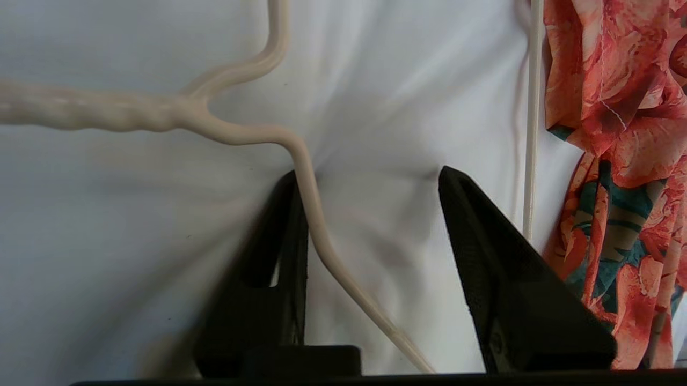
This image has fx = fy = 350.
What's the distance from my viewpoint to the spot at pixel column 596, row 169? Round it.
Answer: The depth is 7 in.
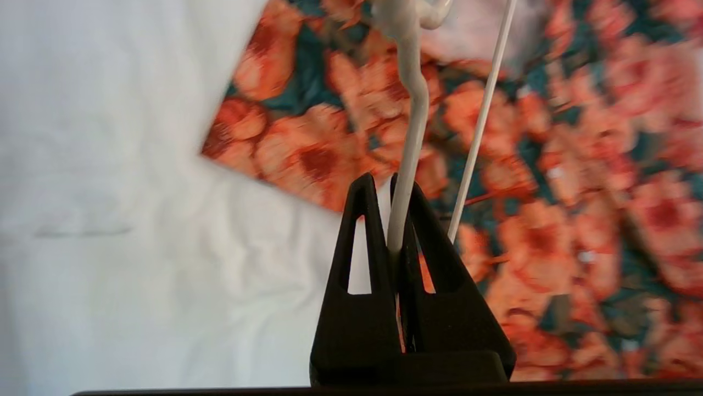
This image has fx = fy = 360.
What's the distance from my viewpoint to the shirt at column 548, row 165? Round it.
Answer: The depth is 16 in.
